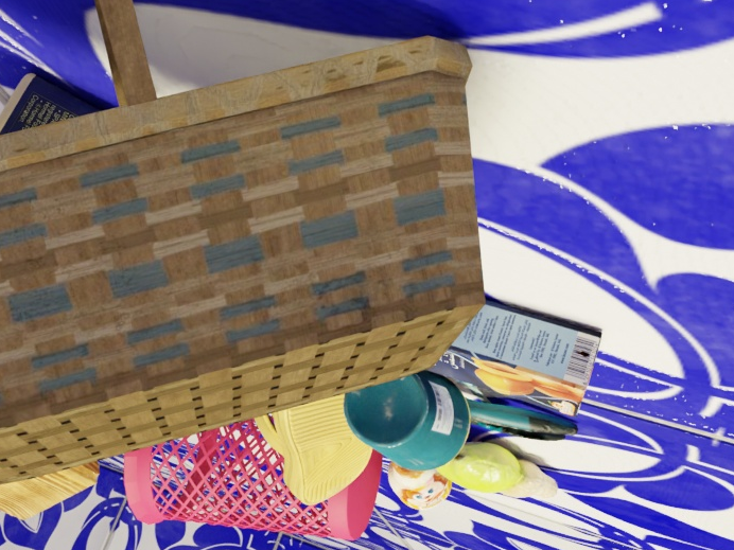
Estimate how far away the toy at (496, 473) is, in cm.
91.7
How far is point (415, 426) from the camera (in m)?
0.662
